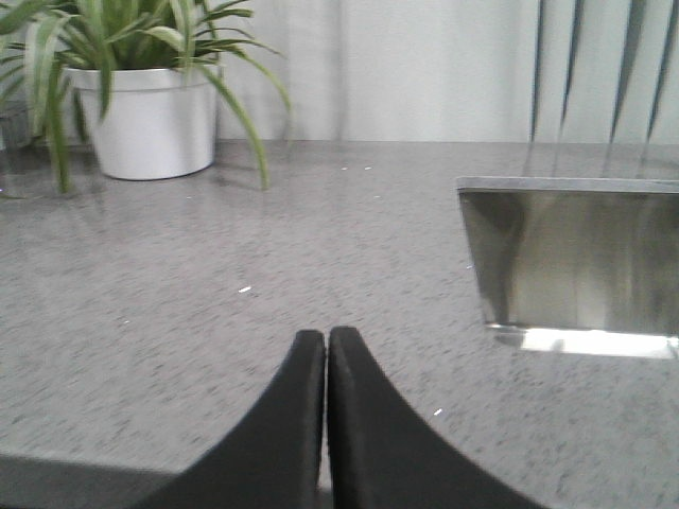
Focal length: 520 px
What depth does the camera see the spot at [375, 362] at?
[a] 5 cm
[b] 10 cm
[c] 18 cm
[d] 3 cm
b
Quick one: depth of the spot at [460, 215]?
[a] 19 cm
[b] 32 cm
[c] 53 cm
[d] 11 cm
c
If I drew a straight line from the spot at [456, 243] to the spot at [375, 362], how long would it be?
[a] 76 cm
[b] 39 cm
b
